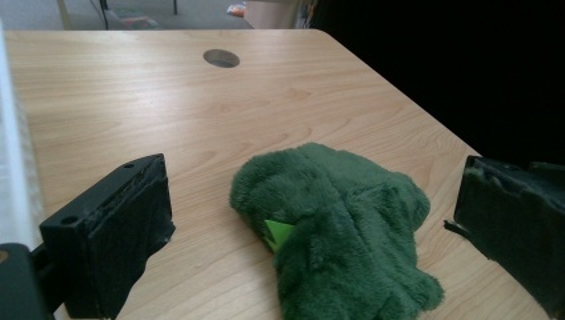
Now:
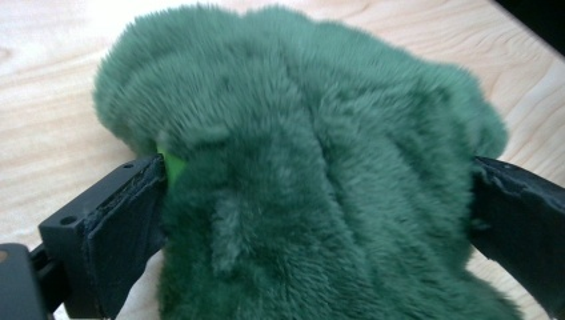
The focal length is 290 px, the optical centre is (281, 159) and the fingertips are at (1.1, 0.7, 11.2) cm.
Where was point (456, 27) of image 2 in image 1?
[404, 131]
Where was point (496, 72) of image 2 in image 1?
[431, 160]
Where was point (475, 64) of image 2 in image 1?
[418, 156]
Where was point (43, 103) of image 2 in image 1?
[185, 195]
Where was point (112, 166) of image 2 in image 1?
[229, 229]
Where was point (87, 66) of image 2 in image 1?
[201, 172]
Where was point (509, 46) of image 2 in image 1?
[438, 141]
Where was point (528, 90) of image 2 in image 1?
[452, 170]
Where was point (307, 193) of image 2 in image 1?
[348, 233]
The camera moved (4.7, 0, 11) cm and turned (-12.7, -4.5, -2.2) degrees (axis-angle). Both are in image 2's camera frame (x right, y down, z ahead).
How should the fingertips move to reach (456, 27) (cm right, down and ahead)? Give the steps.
In image 1: (404, 131)
Lens distortion: small
With the camera's turn undone = (404, 131) rotated by (12.7, 4.5, 2.2) degrees = (441, 67)
Shift in y = 67 - 27 = 40 px
Pixels from centre = 67 - 159 = -92 px
Depth = (focal length * move down - pixels from centre * move ahead) / shift = (290 * 0 - (-92) * 11) / 40 = (0 - (-1012)) / 40 = 1012 / 40 = 25.3 cm
Right of the camera ~ 15.5 cm
Down from the camera ~ -11.6 cm
Offset = (right, down, depth) - fingertips = (15.5, -11.6, 25.3) - (1.1, 0.7, 11.2) = (14.4, -12.3, 14.1) cm
Between the fingers? no
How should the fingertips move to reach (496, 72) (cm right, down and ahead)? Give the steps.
In image 1: (431, 160)
Lens distortion: small
With the camera's turn undone = (431, 160) rotated by (12.7, 4.5, 2.2) degrees = (466, 100)
Shift in x = 466 - 496 = -30 px
Pixels from centre = 466 - 281 = 185 px
Depth = (focal length * move right - pixels from centre * move ahead) / shift = (290 * 4.7 - 185 * 11) / (-30) = (1363 - 2035) / (-30) = -672 / (-30) = 22.4 cm
Right of the camera ~ 16.9 cm
Down from the camera ~ -6.8 cm
Offset = (right, down, depth) - fingertips = (16.9, -6.8, 22.4) - (1.1, 0.7, 11.2) = (15.8, -7.5, 11.2) cm
Between the fingers? no
